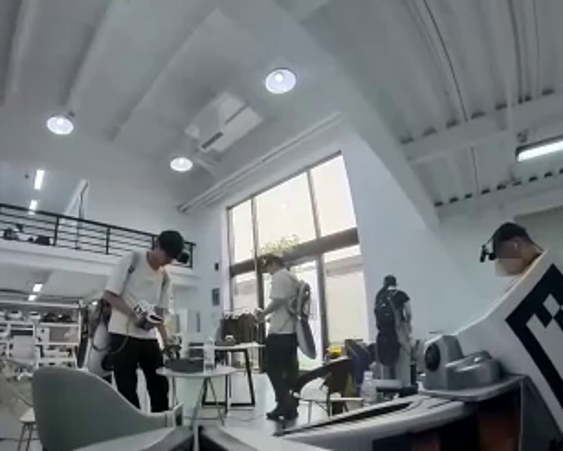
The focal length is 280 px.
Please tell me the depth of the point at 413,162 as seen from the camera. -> 2.84m
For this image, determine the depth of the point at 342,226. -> 5.35m
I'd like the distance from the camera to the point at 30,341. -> 3.25m
